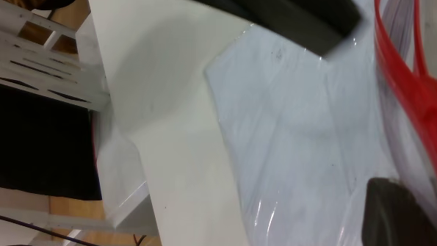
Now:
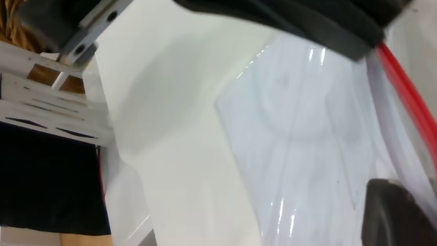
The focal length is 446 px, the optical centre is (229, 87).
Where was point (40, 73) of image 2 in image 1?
[32, 31]
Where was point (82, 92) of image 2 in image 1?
[75, 52]
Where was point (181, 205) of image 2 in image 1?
[183, 187]
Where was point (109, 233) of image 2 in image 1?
[100, 198]
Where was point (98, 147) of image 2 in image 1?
[90, 112]
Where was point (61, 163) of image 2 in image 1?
[52, 126]
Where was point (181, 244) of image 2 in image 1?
[181, 229]
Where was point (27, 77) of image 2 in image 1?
[18, 35]
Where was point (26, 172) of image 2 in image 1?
[15, 134]
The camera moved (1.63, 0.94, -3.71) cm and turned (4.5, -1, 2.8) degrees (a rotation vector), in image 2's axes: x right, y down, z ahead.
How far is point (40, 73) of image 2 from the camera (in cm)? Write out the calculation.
In image 1: (32, 31)
Lens distortion: small
With the camera's turn undone = (32, 31) rotated by (-4.5, 1, -2.8) degrees = (41, 76)
Parallax in y = 76 - 73 = 3 px, too small to triangulate
Depth by eye ~ 140.2 cm
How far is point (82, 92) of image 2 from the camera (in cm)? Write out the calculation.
In image 1: (75, 52)
Lens distortion: small
With the camera's turn undone = (75, 52) rotated by (-4.5, 1, -2.8) degrees = (83, 94)
Parallax in y = 94 - 92 = 2 px, too small to triangulate
Depth by eye ~ 147.0 cm
